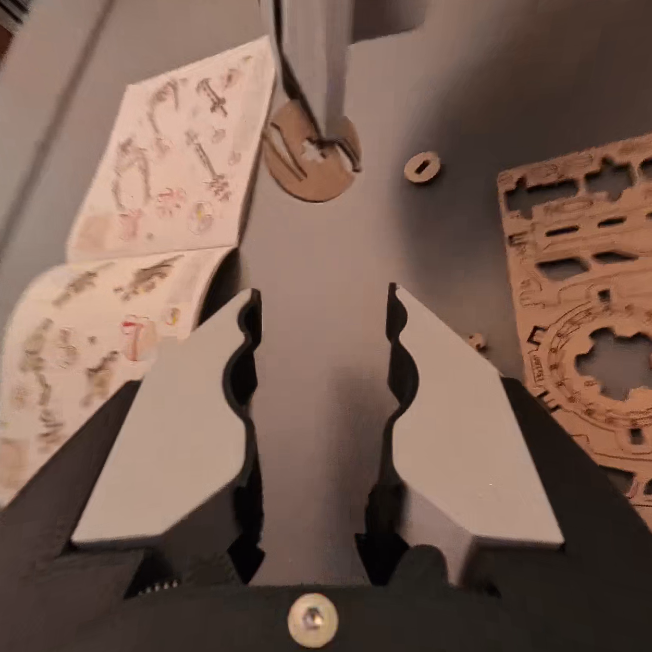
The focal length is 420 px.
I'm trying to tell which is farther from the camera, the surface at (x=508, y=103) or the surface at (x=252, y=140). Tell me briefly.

That's the surface at (x=252, y=140).

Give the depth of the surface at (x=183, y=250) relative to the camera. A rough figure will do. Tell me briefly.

9 inches, roughly.

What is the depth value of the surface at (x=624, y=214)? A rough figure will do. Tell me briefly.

Estimated at 6 inches.

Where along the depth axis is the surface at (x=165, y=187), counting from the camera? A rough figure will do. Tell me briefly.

10 inches, roughly.

